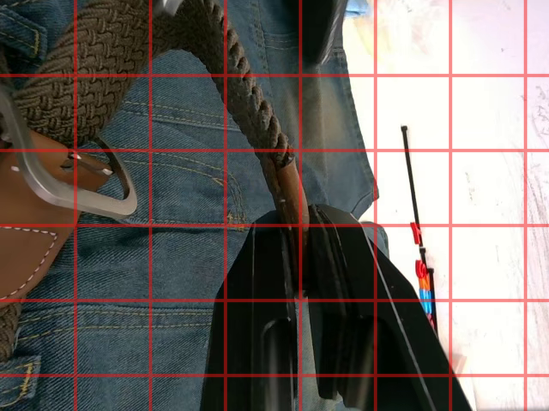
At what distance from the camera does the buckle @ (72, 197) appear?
Approx. 80 millimeters.
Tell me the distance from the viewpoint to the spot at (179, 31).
Approx. 94 millimeters.
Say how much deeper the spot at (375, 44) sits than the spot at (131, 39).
Approx. 470 millimeters.
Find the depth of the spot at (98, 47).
Approx. 90 millimeters.
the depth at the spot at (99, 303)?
Approx. 146 millimeters.
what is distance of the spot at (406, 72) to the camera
Approx. 664 millimeters.
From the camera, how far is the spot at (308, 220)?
Approx. 80 millimeters.
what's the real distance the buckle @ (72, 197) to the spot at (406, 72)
Approx. 713 millimeters.
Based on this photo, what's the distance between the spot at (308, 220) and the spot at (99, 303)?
Approx. 115 millimeters.
